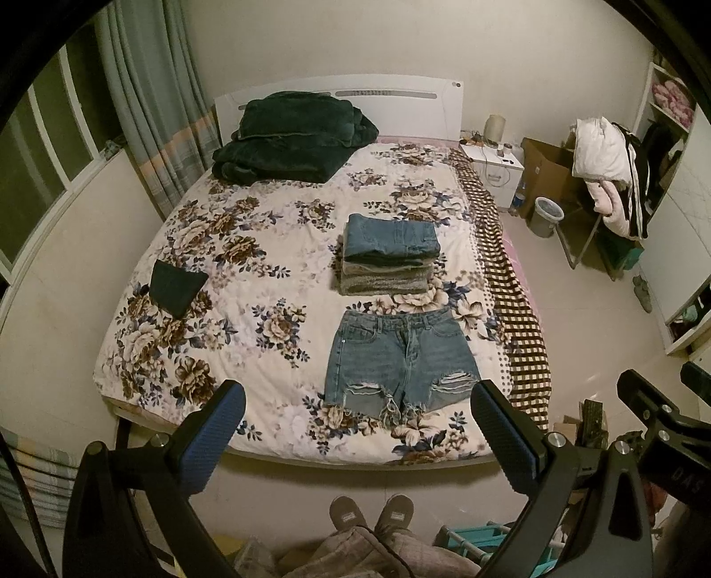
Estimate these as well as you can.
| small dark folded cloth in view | 1 |
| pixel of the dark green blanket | 293,136 |
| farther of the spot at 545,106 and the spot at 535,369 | the spot at 545,106 |
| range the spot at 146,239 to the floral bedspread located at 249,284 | 1.059 m |
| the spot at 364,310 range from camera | 0.874 m |
